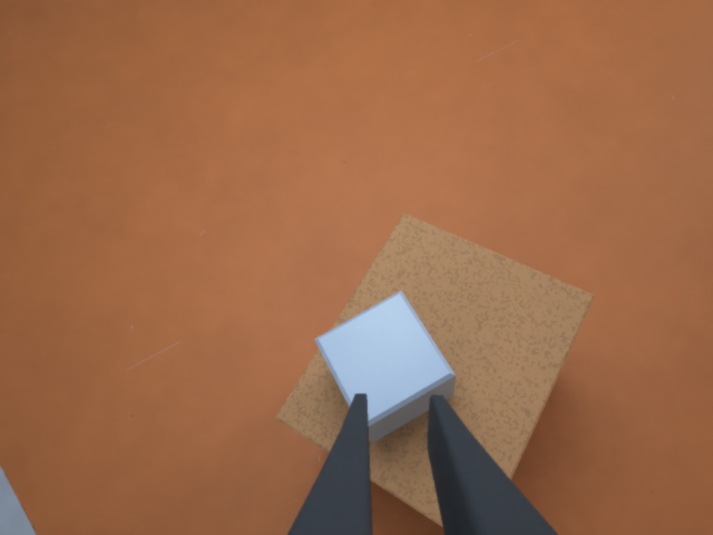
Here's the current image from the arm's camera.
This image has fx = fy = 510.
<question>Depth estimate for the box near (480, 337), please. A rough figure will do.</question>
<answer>Somewhere near 19 cm.</answer>
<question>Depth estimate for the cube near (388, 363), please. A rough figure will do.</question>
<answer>Somewhere near 15 cm.</answer>
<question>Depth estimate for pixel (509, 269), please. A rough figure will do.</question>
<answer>Somewhere near 19 cm.</answer>
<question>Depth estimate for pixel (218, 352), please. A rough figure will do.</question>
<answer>Somewhere near 30 cm.</answer>
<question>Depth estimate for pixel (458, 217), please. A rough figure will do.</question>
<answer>Somewhere near 31 cm.</answer>
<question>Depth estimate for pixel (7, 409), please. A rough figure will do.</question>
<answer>Somewhere near 30 cm.</answer>
